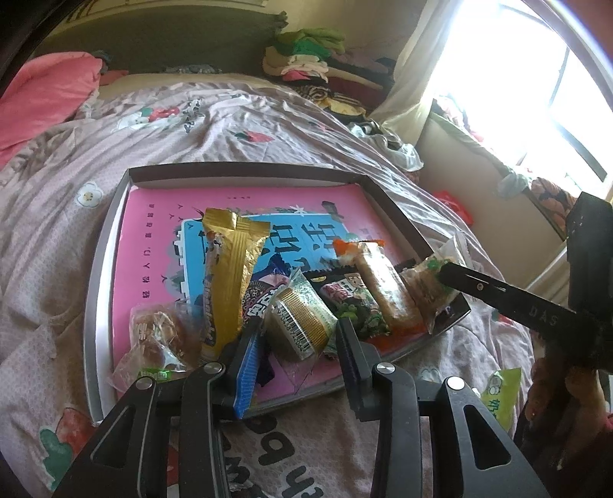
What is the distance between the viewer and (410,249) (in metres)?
0.257

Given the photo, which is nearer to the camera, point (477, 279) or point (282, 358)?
point (282, 358)

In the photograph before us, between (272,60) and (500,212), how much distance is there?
1.889 m

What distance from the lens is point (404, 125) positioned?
54.37 inches

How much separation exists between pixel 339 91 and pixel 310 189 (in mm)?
1537

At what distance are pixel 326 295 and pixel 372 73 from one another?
6.266 feet

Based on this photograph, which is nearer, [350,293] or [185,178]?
[350,293]

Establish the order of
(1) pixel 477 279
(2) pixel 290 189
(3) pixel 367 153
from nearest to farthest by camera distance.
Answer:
1. (1) pixel 477 279
2. (2) pixel 290 189
3. (3) pixel 367 153

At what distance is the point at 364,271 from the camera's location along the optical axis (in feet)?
0.625

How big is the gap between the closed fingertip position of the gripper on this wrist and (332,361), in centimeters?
3.9

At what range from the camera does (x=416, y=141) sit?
4.769 ft

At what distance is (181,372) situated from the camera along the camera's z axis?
0.098 meters

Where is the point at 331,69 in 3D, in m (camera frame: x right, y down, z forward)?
(0.209, -1.343, 1.229)

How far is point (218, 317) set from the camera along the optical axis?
110mm

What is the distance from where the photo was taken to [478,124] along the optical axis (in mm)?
1361

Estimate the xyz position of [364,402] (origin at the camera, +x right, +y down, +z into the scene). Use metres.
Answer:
(0.021, 0.046, 0.067)

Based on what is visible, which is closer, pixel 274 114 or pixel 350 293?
pixel 350 293

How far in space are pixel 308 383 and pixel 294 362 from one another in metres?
0.038

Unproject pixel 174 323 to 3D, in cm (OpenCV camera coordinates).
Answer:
(-7.0, 3.4, 11.4)

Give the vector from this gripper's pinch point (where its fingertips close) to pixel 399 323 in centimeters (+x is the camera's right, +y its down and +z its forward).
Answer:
(7.3, 1.1, 3.2)

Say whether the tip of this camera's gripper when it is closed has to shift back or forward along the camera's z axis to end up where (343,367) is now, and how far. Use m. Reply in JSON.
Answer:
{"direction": "back", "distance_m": 0.038}

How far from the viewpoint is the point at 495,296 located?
0.381ft

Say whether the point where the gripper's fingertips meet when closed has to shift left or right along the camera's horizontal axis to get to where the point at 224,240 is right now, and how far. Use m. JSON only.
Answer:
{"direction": "left", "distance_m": 0.038}

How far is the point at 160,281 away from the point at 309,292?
112 mm

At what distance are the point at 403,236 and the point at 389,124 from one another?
154.4 cm

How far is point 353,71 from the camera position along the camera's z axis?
1269 mm

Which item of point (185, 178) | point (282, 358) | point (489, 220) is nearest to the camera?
point (282, 358)
